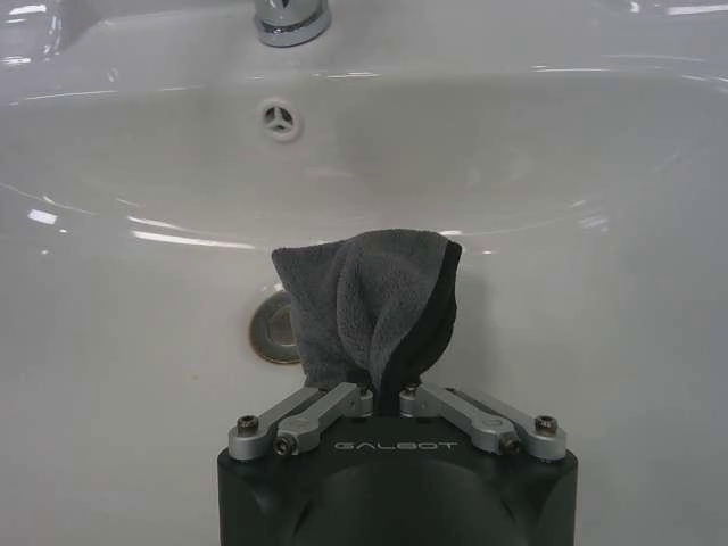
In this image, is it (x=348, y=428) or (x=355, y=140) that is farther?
(x=355, y=140)

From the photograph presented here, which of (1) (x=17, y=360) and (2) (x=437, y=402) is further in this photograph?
(1) (x=17, y=360)

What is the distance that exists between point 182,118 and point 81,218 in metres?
0.116

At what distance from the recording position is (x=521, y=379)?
0.817 ft

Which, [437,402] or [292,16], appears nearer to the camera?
[437,402]

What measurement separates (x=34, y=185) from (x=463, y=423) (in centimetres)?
33.4

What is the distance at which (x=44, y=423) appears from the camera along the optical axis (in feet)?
0.976

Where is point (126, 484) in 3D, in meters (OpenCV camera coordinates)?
(-0.140, 0.126, 0.265)

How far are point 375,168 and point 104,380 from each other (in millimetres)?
237

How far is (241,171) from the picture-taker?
30.2 cm

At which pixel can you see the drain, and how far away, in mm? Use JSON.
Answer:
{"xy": [275, 330], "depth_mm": 310}

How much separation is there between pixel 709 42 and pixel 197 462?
35.8cm

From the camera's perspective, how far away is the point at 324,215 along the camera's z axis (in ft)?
1.035

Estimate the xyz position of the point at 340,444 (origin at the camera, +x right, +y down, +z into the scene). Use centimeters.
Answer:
(-0.5, 4.7, 12.3)

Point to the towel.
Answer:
(375,308)

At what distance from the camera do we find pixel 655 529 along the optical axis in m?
0.202

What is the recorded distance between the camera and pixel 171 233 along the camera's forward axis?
0.337m

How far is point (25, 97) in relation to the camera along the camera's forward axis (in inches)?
11.79

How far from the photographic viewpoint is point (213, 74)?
0.275m
